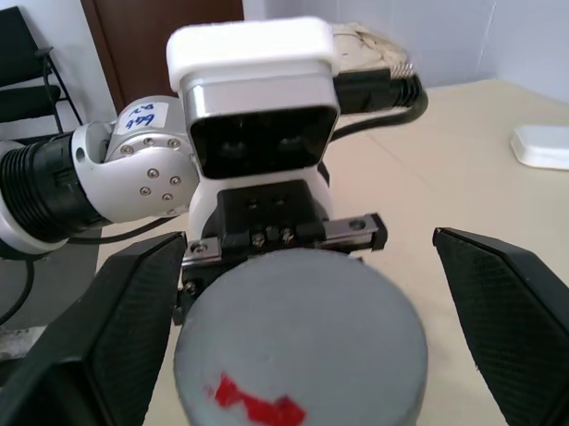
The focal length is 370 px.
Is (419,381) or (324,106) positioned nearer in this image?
(419,381)

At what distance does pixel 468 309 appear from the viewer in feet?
0.280

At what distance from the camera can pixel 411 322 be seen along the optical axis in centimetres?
7.9

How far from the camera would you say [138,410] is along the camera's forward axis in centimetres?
6.7

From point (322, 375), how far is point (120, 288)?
1.57 inches

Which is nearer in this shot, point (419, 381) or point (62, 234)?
point (419, 381)

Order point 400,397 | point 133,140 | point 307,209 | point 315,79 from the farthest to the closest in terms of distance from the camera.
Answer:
1. point 133,140
2. point 307,209
3. point 315,79
4. point 400,397

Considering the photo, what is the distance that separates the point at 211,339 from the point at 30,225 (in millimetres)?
176

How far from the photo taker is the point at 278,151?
11.7cm

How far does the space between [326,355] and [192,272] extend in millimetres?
68

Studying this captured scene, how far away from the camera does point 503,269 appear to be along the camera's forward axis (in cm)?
7.3

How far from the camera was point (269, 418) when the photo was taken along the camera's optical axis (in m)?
0.062

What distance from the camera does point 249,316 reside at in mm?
79

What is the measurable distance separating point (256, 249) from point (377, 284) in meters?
0.049

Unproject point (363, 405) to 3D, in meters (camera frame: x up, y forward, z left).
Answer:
(-0.033, 0.064, -0.014)

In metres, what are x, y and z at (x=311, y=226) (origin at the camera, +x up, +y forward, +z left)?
(-0.004, 0.128, -0.009)

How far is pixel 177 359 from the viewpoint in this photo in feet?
0.248
